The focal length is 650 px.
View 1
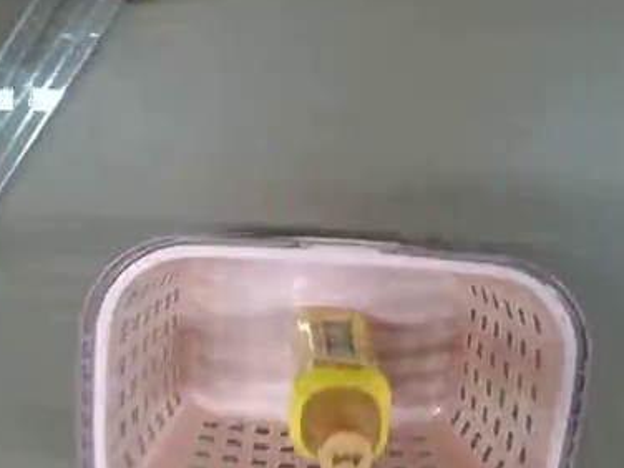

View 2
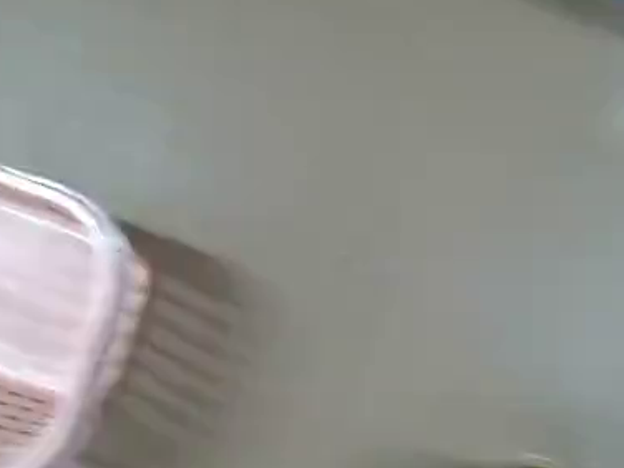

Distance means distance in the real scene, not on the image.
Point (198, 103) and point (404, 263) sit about 9.0 inches from each other.
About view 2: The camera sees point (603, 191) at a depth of 22.5 inches.
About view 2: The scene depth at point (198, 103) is 22.8 inches.
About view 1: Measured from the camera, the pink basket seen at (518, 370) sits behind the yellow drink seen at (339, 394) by 2.7 inches.
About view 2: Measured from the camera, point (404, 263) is 22.4 inches away.
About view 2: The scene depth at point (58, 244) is 22.2 inches.
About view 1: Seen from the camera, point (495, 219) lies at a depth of 21.3 inches.
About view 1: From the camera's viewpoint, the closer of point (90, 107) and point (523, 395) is point (523, 395).
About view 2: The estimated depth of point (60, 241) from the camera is 22.2 inches.
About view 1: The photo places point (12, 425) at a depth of 21.8 inches.
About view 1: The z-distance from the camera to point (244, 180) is 21.0 inches.
